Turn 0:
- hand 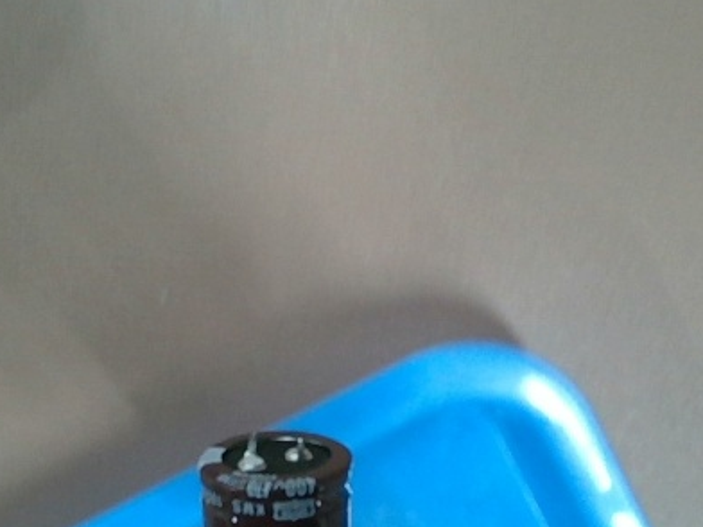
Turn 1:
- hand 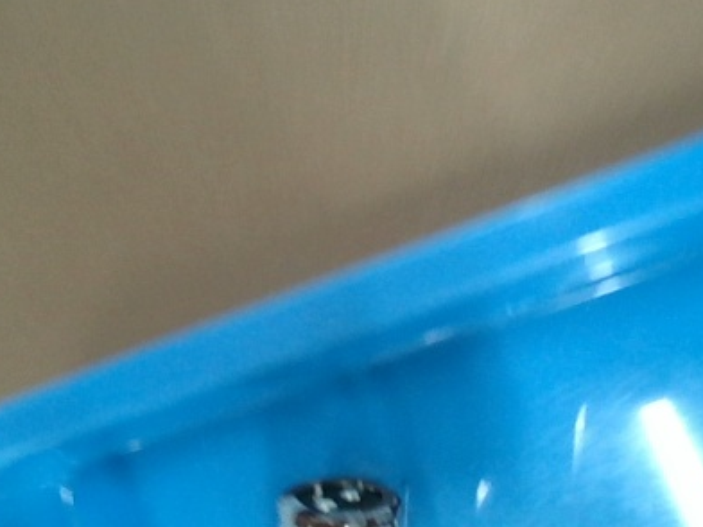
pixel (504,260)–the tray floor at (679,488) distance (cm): 7.7
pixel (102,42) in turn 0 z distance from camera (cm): 20.2
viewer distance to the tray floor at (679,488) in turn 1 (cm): 16.7
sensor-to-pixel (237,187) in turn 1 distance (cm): 18.5
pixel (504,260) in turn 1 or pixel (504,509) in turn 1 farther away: pixel (504,509) in turn 1
